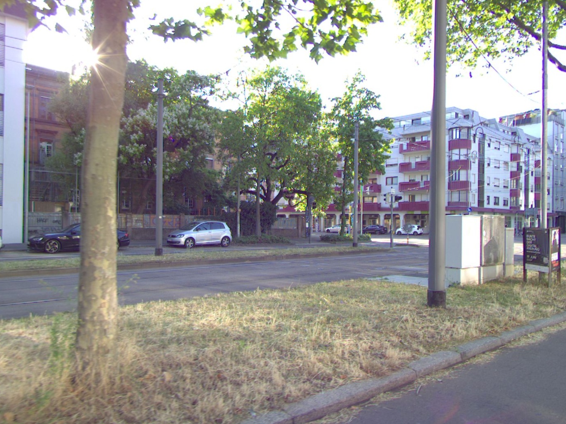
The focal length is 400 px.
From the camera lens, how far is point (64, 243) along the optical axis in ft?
60.7

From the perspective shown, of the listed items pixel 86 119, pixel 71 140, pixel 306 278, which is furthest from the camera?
pixel 71 140

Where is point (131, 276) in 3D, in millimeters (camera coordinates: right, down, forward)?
(-3957, 1612, 10225)

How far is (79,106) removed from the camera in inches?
108

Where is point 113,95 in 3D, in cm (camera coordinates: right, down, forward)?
(-121, -80, 280)

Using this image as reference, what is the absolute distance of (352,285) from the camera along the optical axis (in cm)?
830

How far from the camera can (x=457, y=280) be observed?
28.9 feet

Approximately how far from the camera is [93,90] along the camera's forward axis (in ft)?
8.82

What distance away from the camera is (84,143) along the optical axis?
8.84 ft

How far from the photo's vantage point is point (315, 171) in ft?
107

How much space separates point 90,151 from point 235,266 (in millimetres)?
10139

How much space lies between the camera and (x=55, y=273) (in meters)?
10.5

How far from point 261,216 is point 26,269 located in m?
23.9

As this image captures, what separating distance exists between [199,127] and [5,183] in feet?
38.4

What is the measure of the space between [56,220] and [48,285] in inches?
664

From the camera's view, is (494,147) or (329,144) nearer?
(329,144)

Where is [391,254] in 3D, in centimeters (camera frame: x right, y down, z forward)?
(478, 184, 1830)

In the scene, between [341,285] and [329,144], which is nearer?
[341,285]

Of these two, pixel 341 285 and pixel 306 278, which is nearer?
pixel 341 285

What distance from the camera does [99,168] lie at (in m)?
2.78

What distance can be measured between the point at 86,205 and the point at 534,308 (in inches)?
267

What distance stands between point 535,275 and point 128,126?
21498 millimetres

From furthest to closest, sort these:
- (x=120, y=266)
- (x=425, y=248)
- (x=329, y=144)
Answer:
(x=329, y=144), (x=120, y=266), (x=425, y=248)
